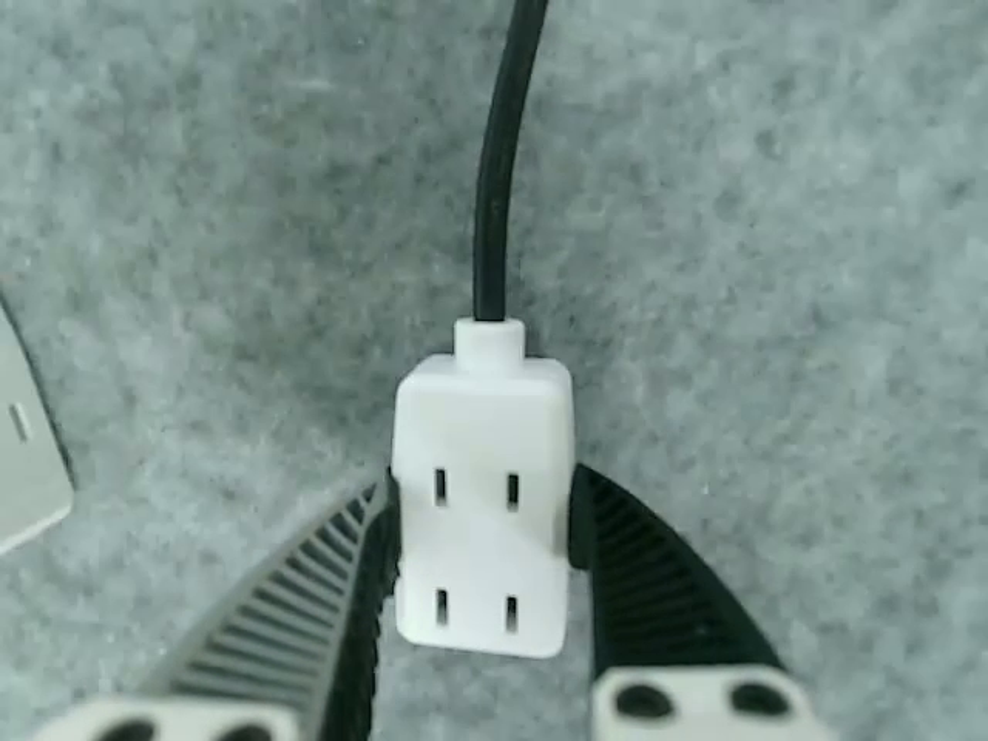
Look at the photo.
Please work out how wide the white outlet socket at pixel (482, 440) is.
Approximately 2.8 cm.
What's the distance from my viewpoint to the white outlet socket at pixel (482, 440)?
Approximately 10.9 cm.
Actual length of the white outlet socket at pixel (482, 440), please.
Approximately 5.5 cm.
